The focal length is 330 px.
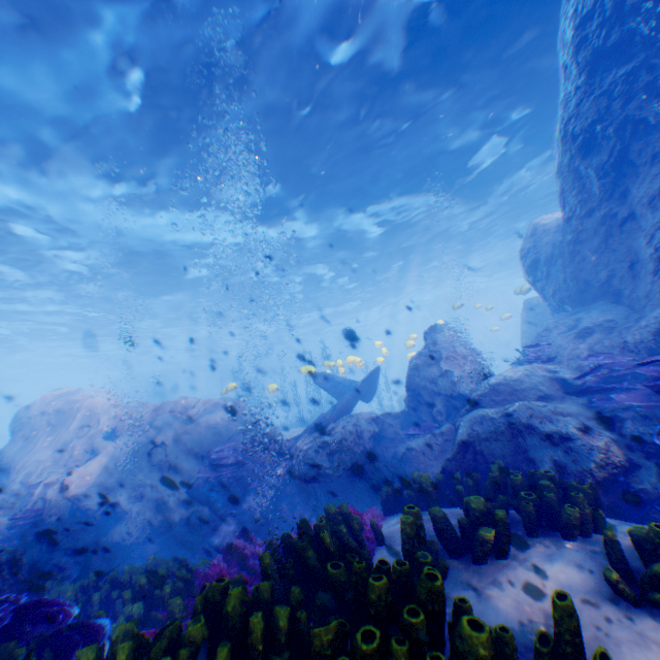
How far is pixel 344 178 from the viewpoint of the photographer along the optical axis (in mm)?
15031

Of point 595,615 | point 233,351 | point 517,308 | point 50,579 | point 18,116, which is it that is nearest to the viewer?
point 595,615

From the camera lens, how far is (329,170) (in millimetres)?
14273

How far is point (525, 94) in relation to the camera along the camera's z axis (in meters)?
11.9

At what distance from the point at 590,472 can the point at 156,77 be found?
13.1 m

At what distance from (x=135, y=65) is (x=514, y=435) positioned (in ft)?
40.8

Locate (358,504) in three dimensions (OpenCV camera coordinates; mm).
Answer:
(842, 5189, 9797)

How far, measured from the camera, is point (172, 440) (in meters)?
12.2

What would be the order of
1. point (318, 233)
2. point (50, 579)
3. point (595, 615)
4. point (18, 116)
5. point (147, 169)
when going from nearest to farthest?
1. point (595, 615)
2. point (50, 579)
3. point (18, 116)
4. point (147, 169)
5. point (318, 233)

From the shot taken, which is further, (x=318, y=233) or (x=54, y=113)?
(x=318, y=233)

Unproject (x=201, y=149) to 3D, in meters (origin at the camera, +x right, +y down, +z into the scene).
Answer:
(-4.61, -6.50, 11.86)

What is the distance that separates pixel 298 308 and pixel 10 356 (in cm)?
3236

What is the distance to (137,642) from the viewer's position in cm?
225

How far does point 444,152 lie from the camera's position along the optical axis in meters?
14.4

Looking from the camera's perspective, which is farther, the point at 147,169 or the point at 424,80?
the point at 147,169

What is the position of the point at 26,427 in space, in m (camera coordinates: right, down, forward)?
(-13.39, 4.30, 14.55)

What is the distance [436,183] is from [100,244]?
17.5 meters

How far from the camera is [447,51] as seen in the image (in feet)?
32.0

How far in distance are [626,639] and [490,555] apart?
47.1 inches

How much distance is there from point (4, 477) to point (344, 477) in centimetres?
1562

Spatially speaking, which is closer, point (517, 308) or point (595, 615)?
point (595, 615)

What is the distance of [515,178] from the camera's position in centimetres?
1755

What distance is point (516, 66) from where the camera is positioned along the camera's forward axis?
10.7 m
